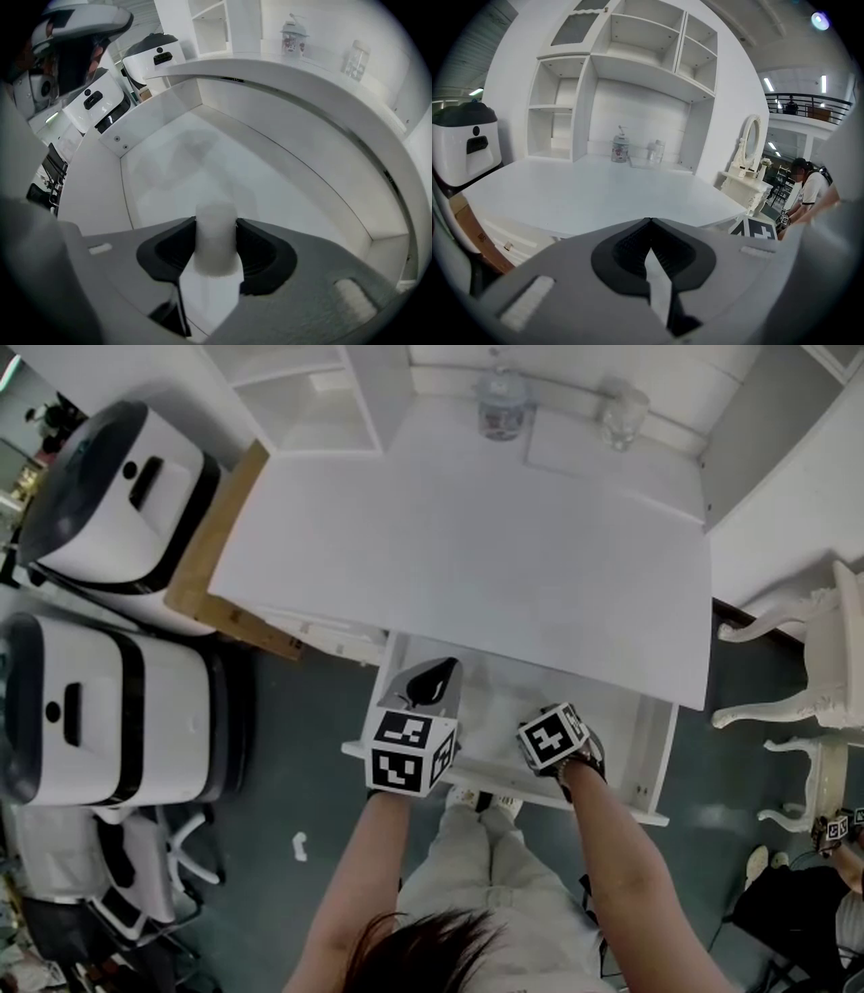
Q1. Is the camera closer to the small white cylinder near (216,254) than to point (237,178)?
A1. yes

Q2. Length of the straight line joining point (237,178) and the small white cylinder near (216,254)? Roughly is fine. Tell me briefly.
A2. Around 4 in, point to point.

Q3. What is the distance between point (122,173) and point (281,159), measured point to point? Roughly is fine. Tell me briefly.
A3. About 13 in, straight-line.

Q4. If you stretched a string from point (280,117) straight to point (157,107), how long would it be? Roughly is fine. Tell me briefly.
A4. roughly 10 in

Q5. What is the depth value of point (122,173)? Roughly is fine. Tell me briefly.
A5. Close to 7 in.

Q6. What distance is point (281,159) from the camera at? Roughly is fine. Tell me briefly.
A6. Looks like 6 in.

